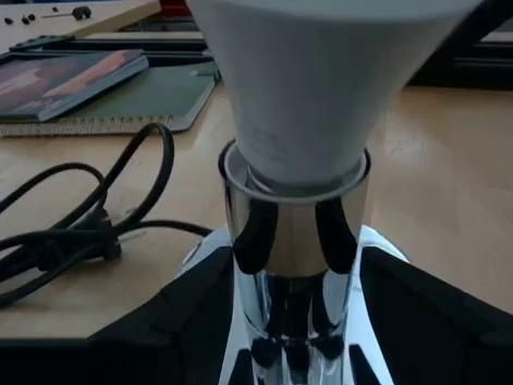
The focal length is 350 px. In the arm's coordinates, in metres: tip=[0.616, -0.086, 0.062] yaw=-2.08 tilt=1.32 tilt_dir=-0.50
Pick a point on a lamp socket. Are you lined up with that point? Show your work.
Lamp socket: pixel (294, 251)
Spot straight below the gripper: (294, 345)
Offset right in the picture ≈ -0.003 m
Offset up in the picture ≈ -0.020 m, after correcting for the viewing angle (in raw pixels, the point is above the landing spot)
Picture right, in the arm's axes = (cos(yaw), sin(yaw)) = (cos(-2.08), sin(-2.08)) = (-0.487, -0.873)
Picture up, in the arm's axes = (-sin(yaw), cos(yaw)) = (0.873, -0.487)
Move = offset right * picture right + offset up * picture up = -0.003 * (-0.487, -0.873) + (-0.020) * (0.873, -0.487) = (-0.016, 0.012) m
Target = tip + move = (0.616, -0.086) + (-0.016, 0.012) = (0.600, -0.074) m
Length of the move = sqrt((-0.016)^2 + 0.012^2) = 0.02000 m
Lined up (within 0.02 m)? 0.02000 >= 0.02, so no
